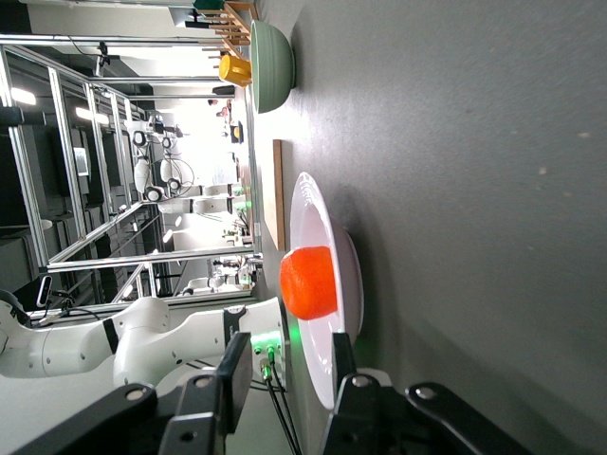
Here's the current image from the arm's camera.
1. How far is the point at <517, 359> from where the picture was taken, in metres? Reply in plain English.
The point at <517, 359> has a depth from the camera of 0.142 metres.
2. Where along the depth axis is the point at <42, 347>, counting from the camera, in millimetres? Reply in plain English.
Along the camera's viewing axis, the point at <42, 347> is 788 millimetres out.
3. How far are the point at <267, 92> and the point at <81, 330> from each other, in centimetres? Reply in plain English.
The distance from the point at <267, 92> to the point at <81, 330> is 70.6 centimetres.
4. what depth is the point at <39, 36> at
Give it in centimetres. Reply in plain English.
The point at <39, 36> has a depth from the camera of 174.7 centimetres.
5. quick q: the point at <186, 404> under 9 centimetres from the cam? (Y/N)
N.
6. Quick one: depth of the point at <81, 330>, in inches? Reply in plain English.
The camera sees the point at <81, 330> at a depth of 32.9 inches.
